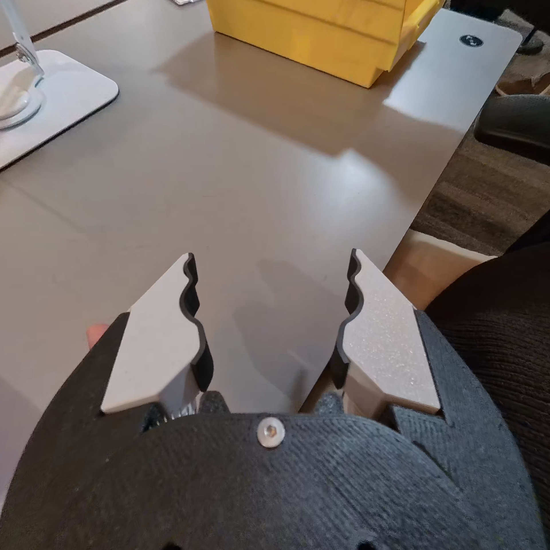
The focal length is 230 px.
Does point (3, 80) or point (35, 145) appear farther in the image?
point (3, 80)

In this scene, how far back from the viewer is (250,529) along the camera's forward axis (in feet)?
0.125

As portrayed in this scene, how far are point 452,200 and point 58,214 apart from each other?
4.881ft

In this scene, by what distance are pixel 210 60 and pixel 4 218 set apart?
0.322 metres

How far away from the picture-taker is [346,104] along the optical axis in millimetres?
295

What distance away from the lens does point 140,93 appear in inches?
11.74

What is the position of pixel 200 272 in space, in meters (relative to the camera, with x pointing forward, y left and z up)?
(0.203, 0.066, 0.002)

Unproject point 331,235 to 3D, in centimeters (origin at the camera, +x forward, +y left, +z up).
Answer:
(21.9, -5.4, 3.7)

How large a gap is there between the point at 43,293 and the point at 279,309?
198mm

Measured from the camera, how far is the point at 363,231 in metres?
0.221

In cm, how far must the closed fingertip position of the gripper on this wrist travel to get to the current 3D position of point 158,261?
11.7

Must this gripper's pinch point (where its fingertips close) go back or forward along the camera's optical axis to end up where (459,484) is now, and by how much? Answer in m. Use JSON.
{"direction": "back", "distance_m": 0.107}

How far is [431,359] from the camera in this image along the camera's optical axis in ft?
0.230

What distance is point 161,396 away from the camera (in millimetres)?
60

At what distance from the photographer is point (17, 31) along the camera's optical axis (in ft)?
0.859

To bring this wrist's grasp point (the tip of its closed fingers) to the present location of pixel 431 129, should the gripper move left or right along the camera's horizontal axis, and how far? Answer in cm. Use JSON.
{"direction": "right", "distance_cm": 18.9}

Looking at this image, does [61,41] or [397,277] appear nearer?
[397,277]

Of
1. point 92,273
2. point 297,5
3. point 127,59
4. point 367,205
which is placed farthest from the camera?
point 127,59

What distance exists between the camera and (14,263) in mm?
203

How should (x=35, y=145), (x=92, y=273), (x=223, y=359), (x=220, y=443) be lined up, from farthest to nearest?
(x=35, y=145) → (x=92, y=273) → (x=223, y=359) → (x=220, y=443)

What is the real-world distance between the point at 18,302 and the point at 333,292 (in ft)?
0.854

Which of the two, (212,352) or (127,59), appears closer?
(212,352)

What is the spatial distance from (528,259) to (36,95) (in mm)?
567

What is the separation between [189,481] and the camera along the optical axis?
4.3 cm

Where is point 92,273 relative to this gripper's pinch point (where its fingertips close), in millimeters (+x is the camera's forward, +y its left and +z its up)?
(48, 158, -13)

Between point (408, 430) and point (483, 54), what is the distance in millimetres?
542

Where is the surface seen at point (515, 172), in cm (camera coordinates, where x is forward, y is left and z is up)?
(124.6, -129.8, 55.4)
